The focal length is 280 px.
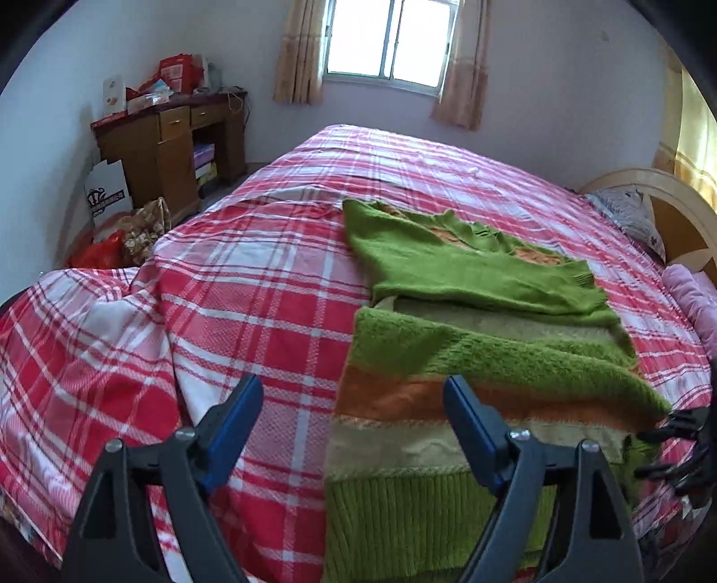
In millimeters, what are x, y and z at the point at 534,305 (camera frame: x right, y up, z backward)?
(206, 0, -257)

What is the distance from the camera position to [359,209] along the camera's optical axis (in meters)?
0.32

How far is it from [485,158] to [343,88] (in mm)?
1309

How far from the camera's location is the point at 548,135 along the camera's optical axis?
5.075 ft

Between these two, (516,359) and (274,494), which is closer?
(274,494)

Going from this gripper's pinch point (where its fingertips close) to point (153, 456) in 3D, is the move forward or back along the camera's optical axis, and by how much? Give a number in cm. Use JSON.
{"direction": "back", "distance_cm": 7.1}

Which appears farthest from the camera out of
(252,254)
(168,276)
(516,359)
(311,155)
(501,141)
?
(501,141)

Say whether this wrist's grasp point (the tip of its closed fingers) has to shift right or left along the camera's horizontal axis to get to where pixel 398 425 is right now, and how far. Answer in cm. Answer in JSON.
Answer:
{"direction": "right", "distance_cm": 3.1}

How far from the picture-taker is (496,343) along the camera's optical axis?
0.593 feet

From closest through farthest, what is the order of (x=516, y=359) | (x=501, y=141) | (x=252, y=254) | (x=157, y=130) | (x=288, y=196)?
(x=516, y=359)
(x=252, y=254)
(x=288, y=196)
(x=157, y=130)
(x=501, y=141)

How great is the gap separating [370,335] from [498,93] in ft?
7.98

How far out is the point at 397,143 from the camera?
95.3 cm

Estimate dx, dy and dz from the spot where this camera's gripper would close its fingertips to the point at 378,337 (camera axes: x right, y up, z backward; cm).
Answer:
(1.9, 1.3, -5.3)

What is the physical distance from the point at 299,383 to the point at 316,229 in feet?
0.65

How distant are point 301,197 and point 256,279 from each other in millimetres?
188

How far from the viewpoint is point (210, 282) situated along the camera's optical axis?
232 millimetres

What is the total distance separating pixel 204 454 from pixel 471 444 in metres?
0.09

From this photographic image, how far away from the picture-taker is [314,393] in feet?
0.59

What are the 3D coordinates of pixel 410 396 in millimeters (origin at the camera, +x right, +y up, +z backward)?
(39, -60, -170)

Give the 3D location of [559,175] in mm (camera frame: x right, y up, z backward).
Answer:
(1897, 1182, -1739)

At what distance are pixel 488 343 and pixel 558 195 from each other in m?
1.30

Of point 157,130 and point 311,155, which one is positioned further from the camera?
point 157,130

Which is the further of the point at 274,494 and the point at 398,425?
the point at 398,425

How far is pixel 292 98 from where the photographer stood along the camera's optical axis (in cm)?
163.2

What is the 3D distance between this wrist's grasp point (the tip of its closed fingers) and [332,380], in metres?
0.06

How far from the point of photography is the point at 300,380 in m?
0.18

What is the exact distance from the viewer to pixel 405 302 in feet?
0.77
